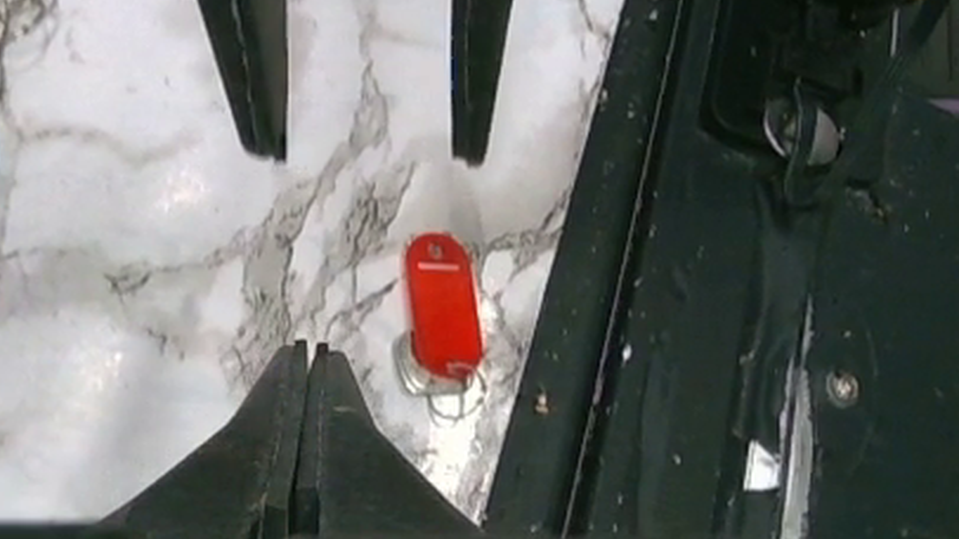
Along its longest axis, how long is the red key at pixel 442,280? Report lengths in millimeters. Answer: About 49 mm.
